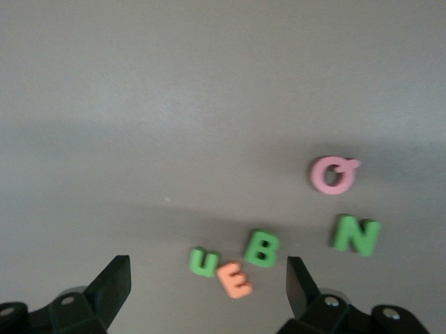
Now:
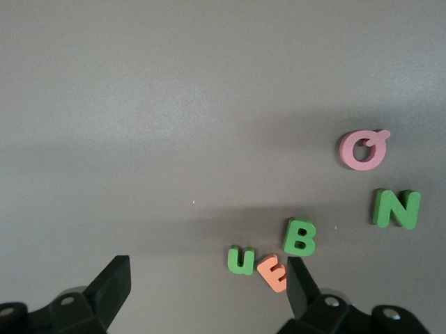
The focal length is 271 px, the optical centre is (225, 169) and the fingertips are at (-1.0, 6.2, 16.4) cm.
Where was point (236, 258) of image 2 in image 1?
[199, 260]
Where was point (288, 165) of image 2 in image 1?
[262, 178]
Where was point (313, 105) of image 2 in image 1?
[293, 125]
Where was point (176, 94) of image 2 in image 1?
[166, 94]
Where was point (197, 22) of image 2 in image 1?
[197, 30]
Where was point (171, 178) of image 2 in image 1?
[149, 173]
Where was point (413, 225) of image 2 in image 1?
[369, 253]
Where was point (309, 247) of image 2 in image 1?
[270, 259]
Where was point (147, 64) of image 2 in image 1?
[143, 61]
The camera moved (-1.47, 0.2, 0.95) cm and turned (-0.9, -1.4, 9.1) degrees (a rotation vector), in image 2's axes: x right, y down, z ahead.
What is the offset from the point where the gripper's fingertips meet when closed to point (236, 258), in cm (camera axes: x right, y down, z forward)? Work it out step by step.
Match in image 1: (199, 260)
Lens distortion: small
Without the rotation = (199, 260) rotated by (0.9, 1.4, -9.1) degrees = (220, 258)
Parallax in x = 220 − 236 = -16 px
Pixels from centre = 220 − 225 = -5 px
Depth = (focal length × move right − pixels from centre × move ahead) ÷ parallax = (271 × (-1.47) − (-5) × 0.95) ÷ (-16) = (-398.37 − (-4.75)) ÷ (-16) = -393.62 ÷ (-16) = 24.6 cm
Right of the camera = (x − centre x) × depth ÷ focal length = (236 − 225) × 24.6 ÷ 271 = 1.0 cm
Down from the camera = (y − centre y) × depth ÷ focal length = (258 − 169) × 24.6 ÷ 271 = 8.1 cm
From the fingertips = (right, down, depth) − fingertips = (1.0, 8.1, 24.6) − (-1.0, 6.2, 16.4) = (2.0, 1.9, 8.2) cm
Would the fingertips close on that exact spot? no
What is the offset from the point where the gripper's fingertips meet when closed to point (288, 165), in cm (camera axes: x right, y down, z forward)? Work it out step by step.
Match in image 1: (262, 178)
Lens distortion: small
Without the rotation = (262, 178) rotated by (0.9, 1.4, -9.1) degrees = (269, 167)
Parallax in x = 269 − 288 = -19 px
Pixels from centre = 269 − 225 = 44 px
Depth = (focal length × move right − pixels from centre × move ahead) ÷ parallax = (271 × (-1.47) − 44 × 0.95) ÷ (-19) = (-398.37 − 41.8) ÷ (-19) = -440.17 ÷ (-19) = 23.2 cm
Right of the camera = (x − centre x) × depth ÷ focal length = (288 − 225) × 23.2 ÷ 271 = 5.4 cm
Down from the camera = (y − centre y) × depth ÷ focal length = (165 − 169) × 23.2 ÷ 271 = -0.3 cm
From the fingertips = (right, down, depth) − fingertips = (5.4, -0.3, 23.2) − (-1.0, 6.2, 16.4) = (6.4, -6.5, 6.8) cm
Would the fingertips close on that exact spot? no
